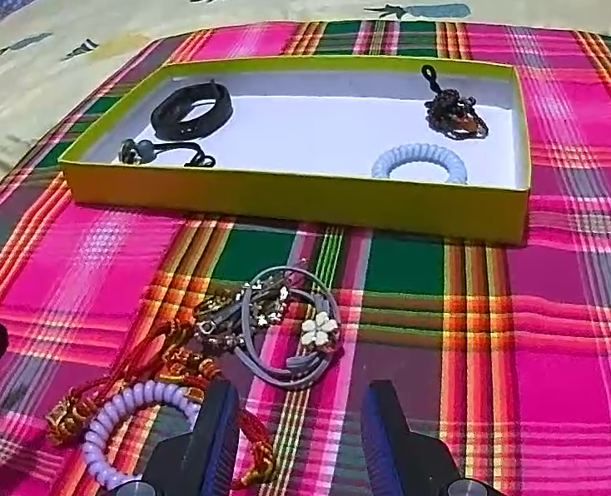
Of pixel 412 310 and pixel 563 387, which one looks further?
pixel 412 310

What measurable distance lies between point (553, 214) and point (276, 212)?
5.89 inches

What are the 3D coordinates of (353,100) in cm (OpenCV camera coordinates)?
(3.5, -10.9, 36.8)

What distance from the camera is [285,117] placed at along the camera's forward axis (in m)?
0.362

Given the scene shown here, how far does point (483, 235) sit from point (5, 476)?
247mm

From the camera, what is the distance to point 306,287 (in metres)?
0.240

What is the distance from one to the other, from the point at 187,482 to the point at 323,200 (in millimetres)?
188

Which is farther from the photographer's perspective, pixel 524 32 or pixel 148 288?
pixel 524 32

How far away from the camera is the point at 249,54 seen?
469 mm

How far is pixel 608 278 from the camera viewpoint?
218 millimetres

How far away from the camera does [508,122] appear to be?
1.060 feet

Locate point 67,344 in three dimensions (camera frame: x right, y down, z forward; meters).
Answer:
(-0.118, 0.047, 0.231)

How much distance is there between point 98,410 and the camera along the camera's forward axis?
0.190 m

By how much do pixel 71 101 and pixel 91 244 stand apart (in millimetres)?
456

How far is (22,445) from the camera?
18.8 cm

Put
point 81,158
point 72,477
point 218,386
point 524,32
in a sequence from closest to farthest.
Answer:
point 218,386, point 72,477, point 81,158, point 524,32

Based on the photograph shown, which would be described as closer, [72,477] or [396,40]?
[72,477]

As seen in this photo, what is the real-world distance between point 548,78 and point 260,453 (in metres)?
0.361

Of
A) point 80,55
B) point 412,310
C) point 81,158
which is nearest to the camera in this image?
point 412,310

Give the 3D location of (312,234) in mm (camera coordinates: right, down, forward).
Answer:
(4, -7, 266)

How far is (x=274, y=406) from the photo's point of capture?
0.195m

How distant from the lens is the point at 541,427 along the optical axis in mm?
170

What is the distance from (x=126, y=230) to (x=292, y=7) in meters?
0.665
